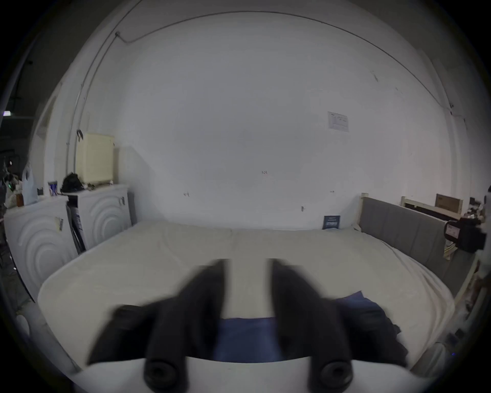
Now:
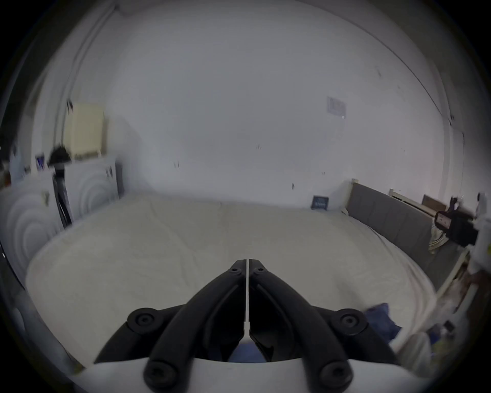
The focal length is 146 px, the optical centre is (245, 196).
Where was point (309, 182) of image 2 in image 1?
[318, 202]
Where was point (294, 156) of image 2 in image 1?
[300, 178]
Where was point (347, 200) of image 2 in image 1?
[358, 216]
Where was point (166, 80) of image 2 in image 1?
[170, 112]
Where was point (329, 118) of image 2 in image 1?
[332, 135]
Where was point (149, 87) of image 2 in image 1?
[155, 119]
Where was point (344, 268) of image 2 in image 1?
[355, 290]
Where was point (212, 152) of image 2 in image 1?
[220, 180]
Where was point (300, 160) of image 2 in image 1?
[307, 181]
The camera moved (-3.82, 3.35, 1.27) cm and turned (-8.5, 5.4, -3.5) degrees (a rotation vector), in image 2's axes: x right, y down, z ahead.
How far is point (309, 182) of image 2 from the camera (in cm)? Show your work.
Same point in image 1: (318, 202)
Lens distortion: too large to triangulate
Depth ~ 118.3 cm
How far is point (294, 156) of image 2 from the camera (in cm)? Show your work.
Same point in image 1: (300, 178)
Lens distortion: small
Without the rotation = (300, 178) rotated by (8.5, -5.4, 3.5) degrees = (288, 159)
Parallax in x = 288 - 294 = -6 px, too small to triangulate
Depth ~ 111.4 cm
